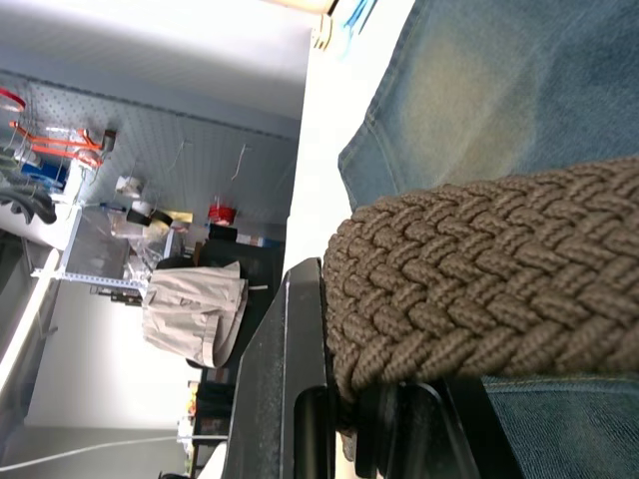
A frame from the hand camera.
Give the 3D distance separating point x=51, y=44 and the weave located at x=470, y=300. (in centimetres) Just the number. 116
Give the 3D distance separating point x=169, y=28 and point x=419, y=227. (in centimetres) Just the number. 95
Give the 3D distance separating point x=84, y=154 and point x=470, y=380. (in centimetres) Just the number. 123
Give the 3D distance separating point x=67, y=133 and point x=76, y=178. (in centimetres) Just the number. 33
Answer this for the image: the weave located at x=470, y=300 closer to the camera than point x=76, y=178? Yep.
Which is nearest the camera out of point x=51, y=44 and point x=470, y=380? point x=470, y=380
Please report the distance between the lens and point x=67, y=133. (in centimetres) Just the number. 101
